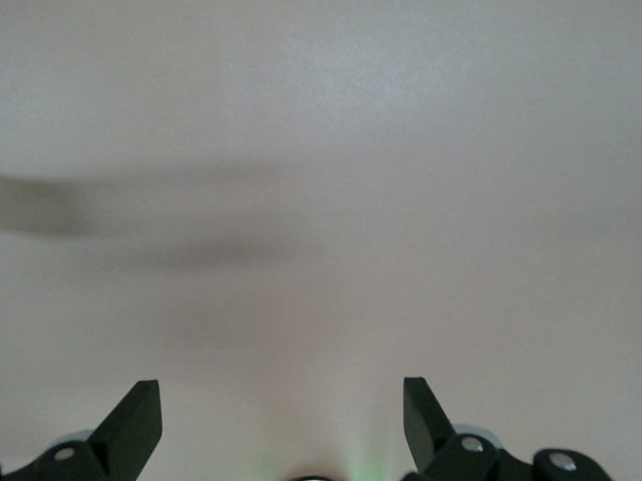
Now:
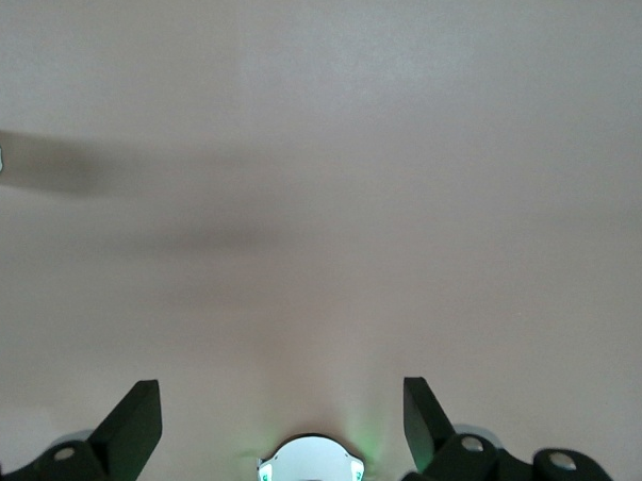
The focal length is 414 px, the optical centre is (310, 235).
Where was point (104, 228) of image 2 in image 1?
[89, 268]
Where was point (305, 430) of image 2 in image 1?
[304, 473]
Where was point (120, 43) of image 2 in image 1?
[100, 80]
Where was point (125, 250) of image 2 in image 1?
[111, 291]
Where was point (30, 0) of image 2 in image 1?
[7, 41]
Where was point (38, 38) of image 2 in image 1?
[17, 79]
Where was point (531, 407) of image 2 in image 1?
[544, 442]
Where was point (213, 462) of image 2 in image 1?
out of view
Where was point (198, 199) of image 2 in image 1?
[185, 236]
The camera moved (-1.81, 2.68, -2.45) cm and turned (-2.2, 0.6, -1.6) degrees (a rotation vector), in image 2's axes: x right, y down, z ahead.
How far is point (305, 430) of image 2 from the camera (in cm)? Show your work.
Match in image 1: (304, 473)
Lens distortion: small
Without the rotation = (304, 473) rotated by (2.2, -0.6, 1.6) degrees = (294, 452)
Shift in y = 452 − 430 = 22 px
Pixels from centre = 452 − 235 = 217 px
Depth = (focal length × move down − pixels from centre × move ahead) / shift = (414 × 2.68 − 217 × (-2.45)) / 22 = (1109.52 − (-531.65)) / 22 = 1641.17 / 22 = 74.6 cm
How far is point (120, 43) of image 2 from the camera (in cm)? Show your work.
Match in image 1: (100, 80)
Lens distortion: small
Without the rotation = (100, 80) rotated by (2.2, -0.6, 1.6) degrees = (96, 55)
Shift in x = 96 − 120 = -24 px
Pixels from centre = 96 − 310 = -214 px
Depth = (focal length × move right − pixels from centre × move ahead) / shift = (414 × (-1.81) − (-214) × (-2.45)) / (-24) = (-749.34 − 524.3) / (-24) = -1273.64 / (-24) = 53.1 cm
